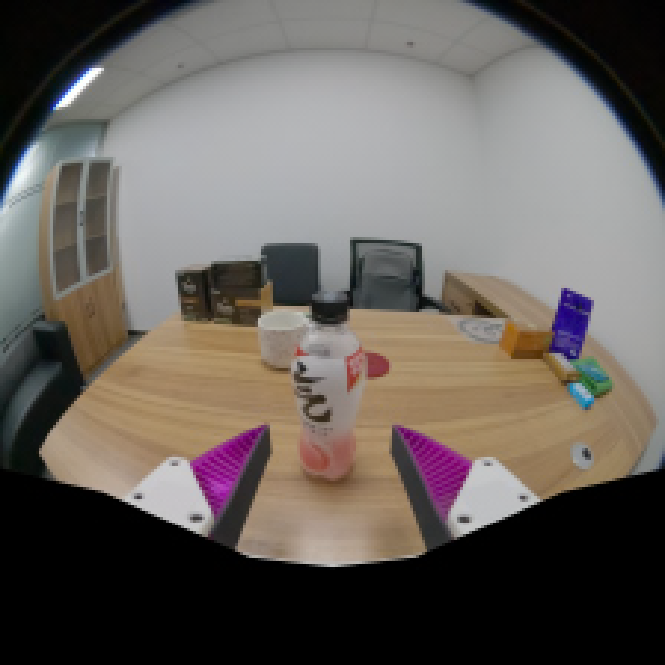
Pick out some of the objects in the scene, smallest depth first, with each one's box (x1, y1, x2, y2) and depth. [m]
1. plastic drink bottle: [291, 291, 365, 481], 0.196 m
2. white mug: [258, 312, 309, 368], 0.432 m
3. orange box: [499, 318, 552, 359], 0.499 m
4. red round coaster: [365, 353, 389, 377], 0.501 m
5. black box: [208, 258, 267, 291], 0.596 m
6. black box: [211, 282, 273, 327], 0.629 m
7. black box: [175, 264, 211, 321], 0.635 m
8. wooden cabinet: [442, 270, 505, 318], 1.232 m
9. black mesh office chair: [350, 238, 451, 312], 1.316 m
10. dark gray chair: [261, 243, 321, 306], 1.553 m

